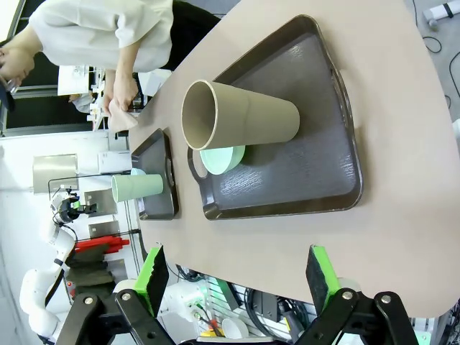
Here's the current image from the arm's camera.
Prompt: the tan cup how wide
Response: about 7.0 centimeters

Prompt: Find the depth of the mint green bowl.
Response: about 46.2 centimeters

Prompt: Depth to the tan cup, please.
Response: about 30.0 centimeters

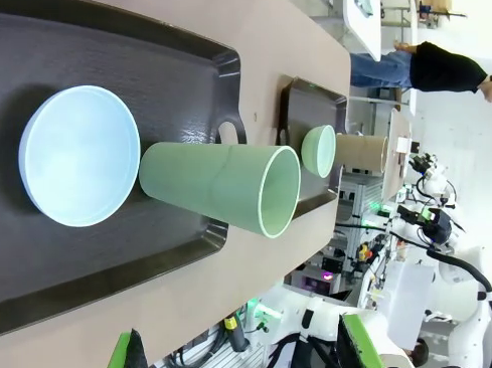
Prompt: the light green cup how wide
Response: about 7.5 centimeters

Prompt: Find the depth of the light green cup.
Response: about 33.1 centimeters

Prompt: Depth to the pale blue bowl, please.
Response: about 31.4 centimeters

